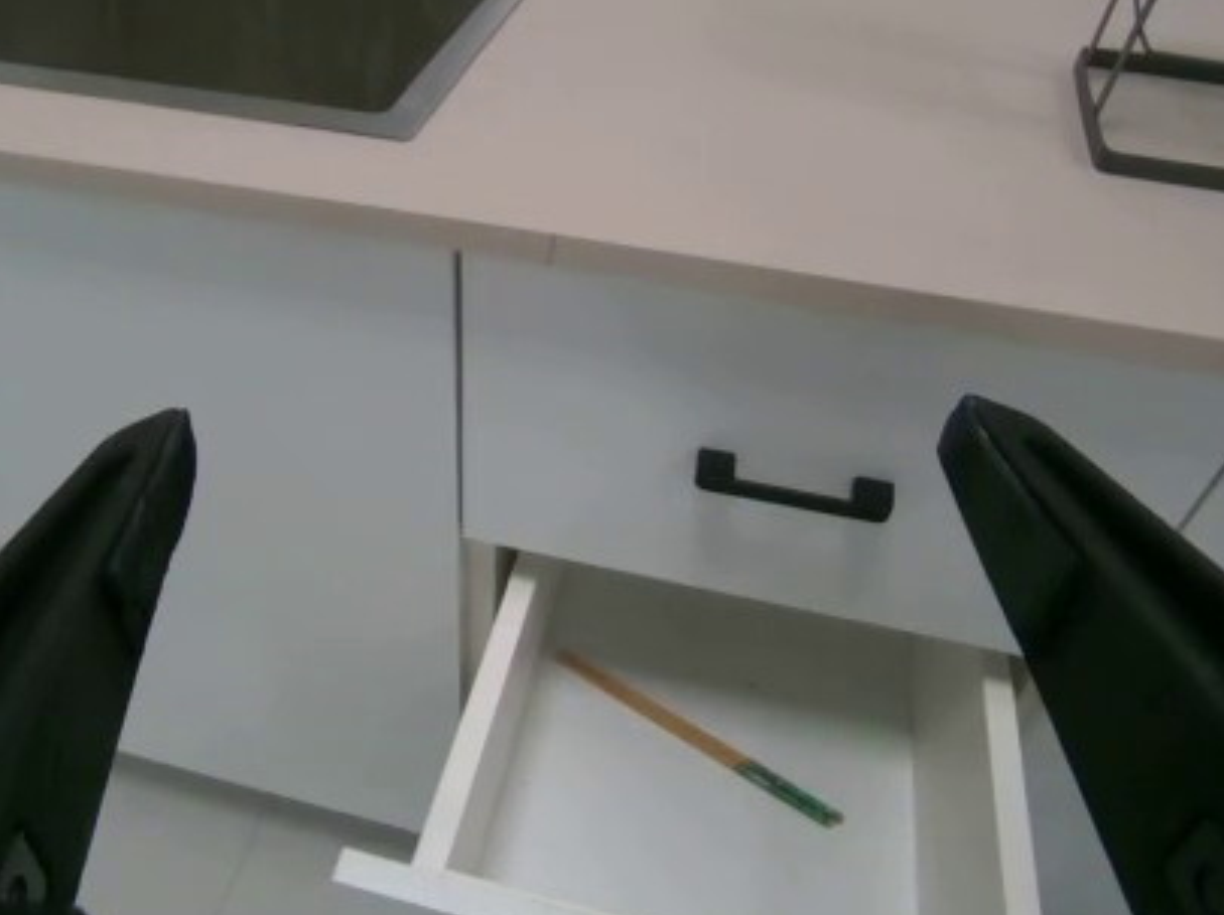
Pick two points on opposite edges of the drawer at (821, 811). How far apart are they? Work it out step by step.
Actual size ~ 33.2 cm
Edges: (457, 736), (1028, 855)
Apparent size = sqrt((1028 - 457)**2 + (855 - 736)**2) = 583 px
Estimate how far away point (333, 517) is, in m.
0.644
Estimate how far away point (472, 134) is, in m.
0.526
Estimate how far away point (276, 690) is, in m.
0.805
